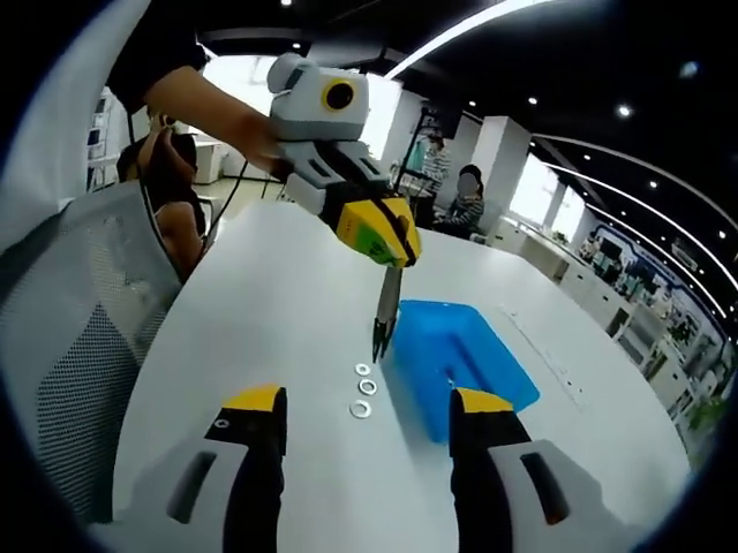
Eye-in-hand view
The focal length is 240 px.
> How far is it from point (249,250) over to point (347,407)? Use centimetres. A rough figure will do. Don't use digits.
Thirty-one centimetres.
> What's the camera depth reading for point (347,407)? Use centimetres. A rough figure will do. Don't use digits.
Twenty centimetres.
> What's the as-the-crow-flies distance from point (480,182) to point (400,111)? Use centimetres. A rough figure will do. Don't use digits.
Two hundred sixty-eight centimetres.
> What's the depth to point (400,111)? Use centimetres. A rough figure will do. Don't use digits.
Three hundred fifty-six centimetres.
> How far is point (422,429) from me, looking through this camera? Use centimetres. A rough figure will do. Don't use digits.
Twenty centimetres.
